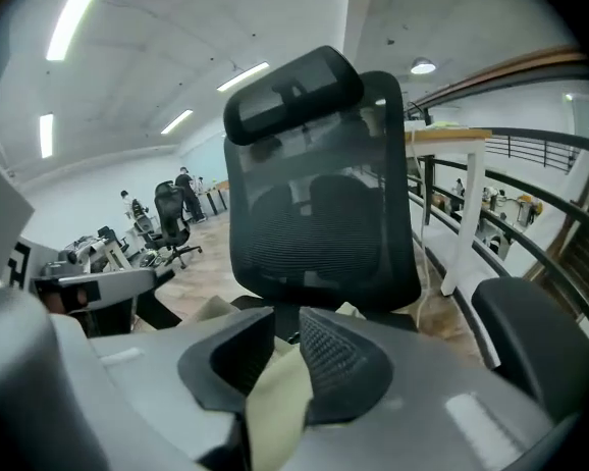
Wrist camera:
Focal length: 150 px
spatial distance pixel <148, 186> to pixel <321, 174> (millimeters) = 5514
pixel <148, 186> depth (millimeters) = 3365
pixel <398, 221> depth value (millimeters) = 241
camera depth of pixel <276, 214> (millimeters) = 364
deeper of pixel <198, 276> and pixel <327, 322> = pixel <198, 276>
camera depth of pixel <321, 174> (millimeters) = 313
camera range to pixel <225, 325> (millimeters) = 72
